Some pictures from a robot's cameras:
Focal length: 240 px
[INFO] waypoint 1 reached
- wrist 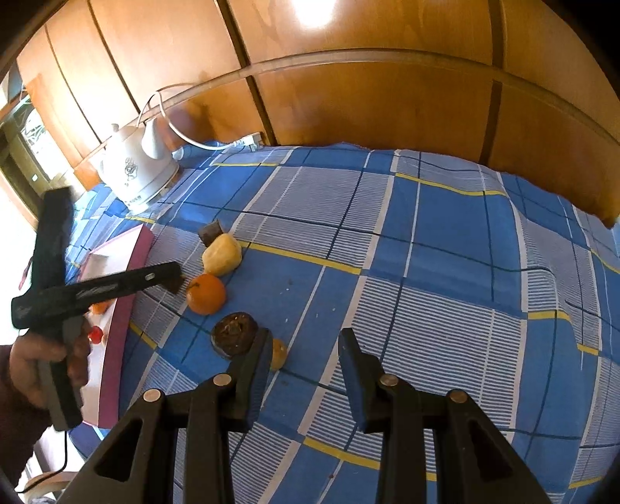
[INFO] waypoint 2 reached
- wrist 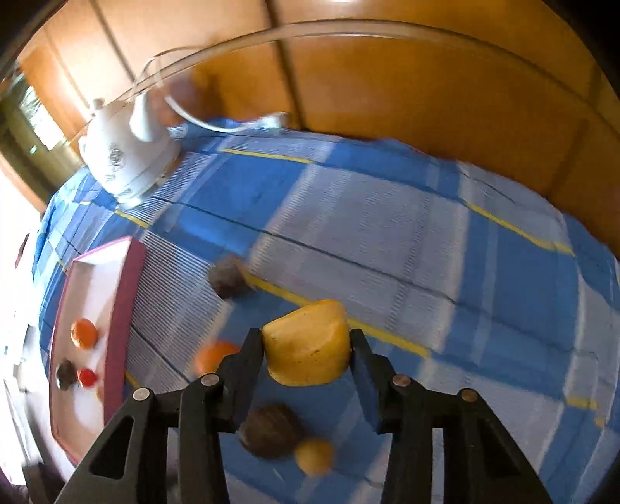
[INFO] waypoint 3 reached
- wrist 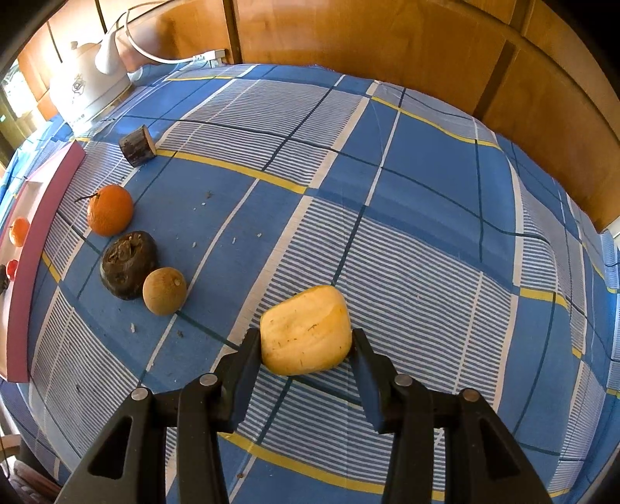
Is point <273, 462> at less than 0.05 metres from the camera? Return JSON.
{"answer": false}
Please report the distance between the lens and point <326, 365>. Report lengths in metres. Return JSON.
{"answer_m": 0.100}
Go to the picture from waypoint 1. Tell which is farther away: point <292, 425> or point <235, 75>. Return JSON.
{"answer": "point <235, 75>"}
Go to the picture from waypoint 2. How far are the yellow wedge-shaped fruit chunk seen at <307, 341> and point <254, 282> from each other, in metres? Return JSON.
{"answer_m": 0.121}
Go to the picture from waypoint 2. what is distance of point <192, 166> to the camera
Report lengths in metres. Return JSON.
{"answer_m": 0.324}
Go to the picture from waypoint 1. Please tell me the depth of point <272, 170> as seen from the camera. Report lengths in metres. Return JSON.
{"answer_m": 0.352}
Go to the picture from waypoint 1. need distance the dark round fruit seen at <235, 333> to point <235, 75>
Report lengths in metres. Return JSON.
{"answer_m": 0.426}
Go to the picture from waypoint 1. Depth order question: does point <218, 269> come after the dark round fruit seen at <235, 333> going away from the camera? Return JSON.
{"answer": true}
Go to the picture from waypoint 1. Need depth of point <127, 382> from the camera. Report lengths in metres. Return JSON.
{"answer_m": 0.198}
